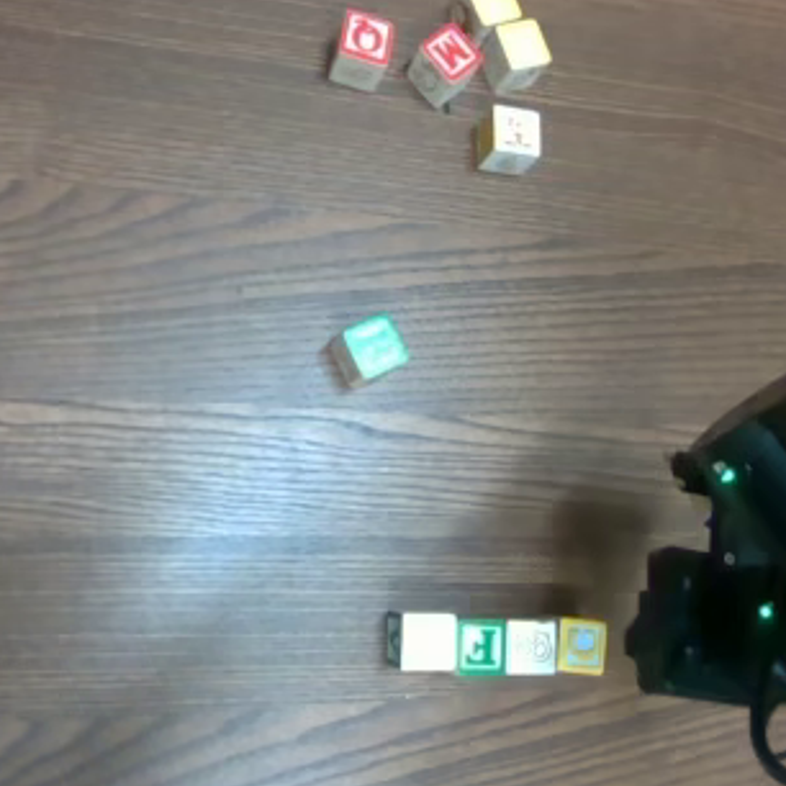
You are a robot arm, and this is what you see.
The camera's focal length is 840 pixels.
### Image-space vertical direction needed to move the pale wooden block at column 509, row 129 onto the green-printed block at column 481, row 633: up or down?
A: down B: up
A

### In the image, to move the pale wooden block at column 509, row 129 to the yellow block at column 584, row 635, is the direction down or up?
A: down B: up
A

### In the robot's view, is the pale wooden block at column 509, row 129 narrower than 3 inches?
A: No B: Yes
B

### hey, quick one: which side does the yellow block at column 584, row 635 need to scoot toward to be centred horizontally in the picture?
A: left B: right
A

